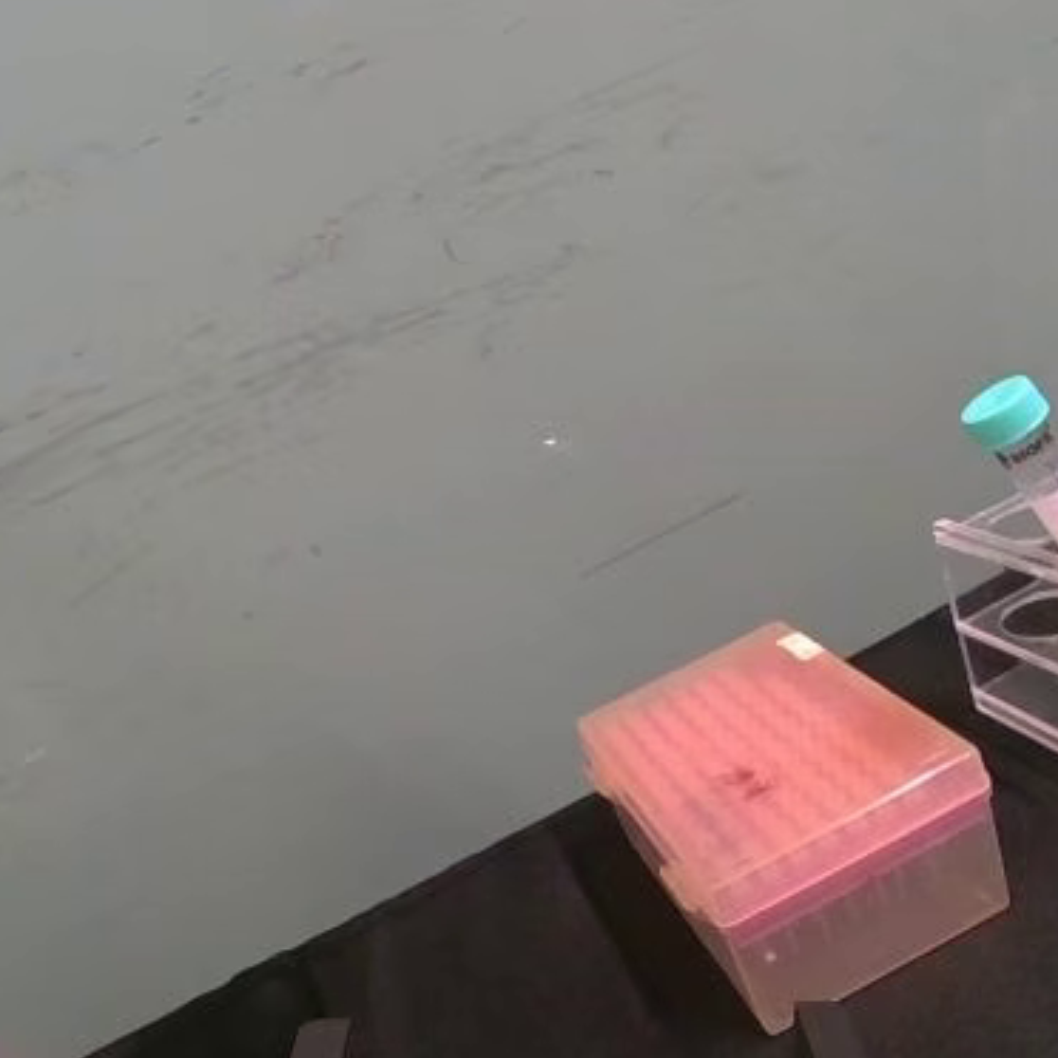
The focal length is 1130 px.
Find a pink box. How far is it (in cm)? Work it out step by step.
Position in the image: (814, 823)
Opposite edges: (665, 883), (945, 731)
Apparent size = sqrt((945 - 665)^2 + (883 - 731)^2) = 319 px
Actual size ≈ 8.8 cm
Distance = focal length * actual size / apparent size = 1130 * 8.8 / 319 = 31.2 cm
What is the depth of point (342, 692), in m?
0.710
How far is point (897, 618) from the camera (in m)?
0.823
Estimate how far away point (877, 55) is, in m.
0.692
